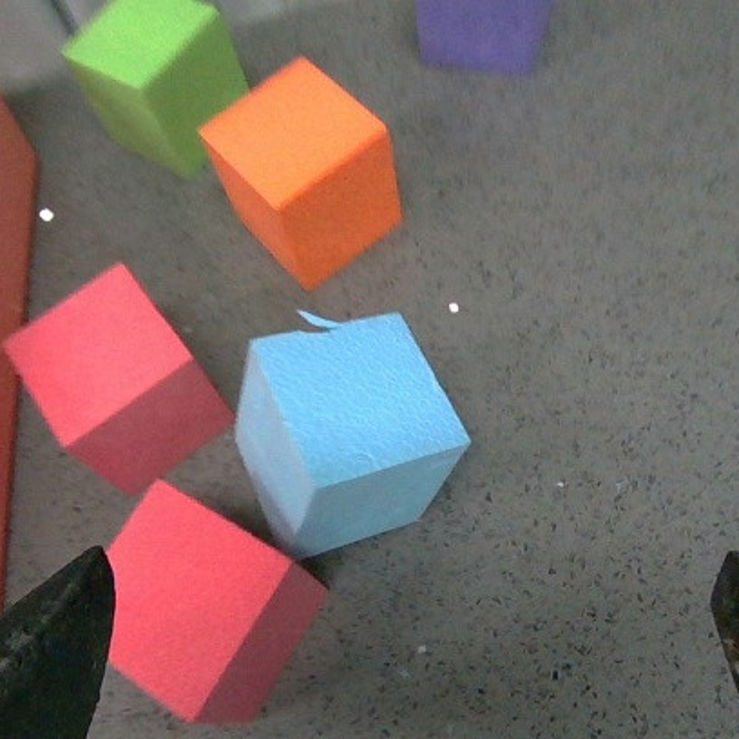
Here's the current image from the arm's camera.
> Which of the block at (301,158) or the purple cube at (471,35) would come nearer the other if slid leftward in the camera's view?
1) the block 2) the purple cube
2
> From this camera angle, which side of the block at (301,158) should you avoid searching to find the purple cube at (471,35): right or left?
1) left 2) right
1
